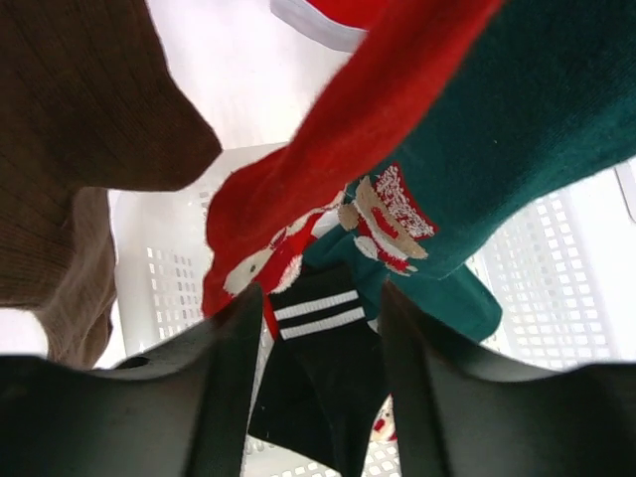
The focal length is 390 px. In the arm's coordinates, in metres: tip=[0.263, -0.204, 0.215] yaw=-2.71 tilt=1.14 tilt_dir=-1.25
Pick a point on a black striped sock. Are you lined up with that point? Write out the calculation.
Black striped sock: pixel (318, 368)
Where the gripper would land, going straight down: (269, 317)
Error right in the picture ≈ 0.031 m
Error up in the picture ≈ -0.040 m
Picture right, in the arm's axes = (cos(yaw), sin(yaw)) = (cos(-2.71), sin(-2.71)) = (-0.908, -0.418)
Picture up, in the arm's axes = (-sin(yaw), cos(yaw)) = (0.418, -0.908)
Move = error right × picture right + error up × picture up = 0.031 × (-0.908, -0.418) + (-0.040) × (0.418, -0.908) = (-0.045, 0.023) m
Target = tip + move = (0.263, -0.204) + (-0.045, 0.023) = (0.218, -0.181) m
Length of the move = √((-0.045)² + 0.023²) = 0.051 m
Lined up (within 0.02 m)? 0.051 ≥ 0.02, so no
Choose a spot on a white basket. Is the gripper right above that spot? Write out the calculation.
White basket: pixel (576, 287)
Where the gripper would land, going straight down: (269, 317)
Error right in the picture ≈ 0.246 m
Error up in the picture ≈ 0.020 m
Picture right, in the arm's axes = (cos(yaw), sin(yaw)) = (cos(-2.71), sin(-2.71)) = (-0.908, -0.418)
Picture up, in the arm's axes = (-sin(yaw), cos(yaw)) = (0.418, -0.908)
Move = error right × picture right + error up × picture up = 0.246 × (-0.908, -0.418) + 0.020 × (0.418, -0.908) = (-0.215, -0.121) m
Target = tip + move = (0.263, -0.204) + (-0.215, -0.121) = (0.048, -0.325) m
Length of the move = √((-0.215)² + (-0.121)²) = 0.247 m
Lined up (within 0.02 m)? 0.247 ≥ 0.02, so no
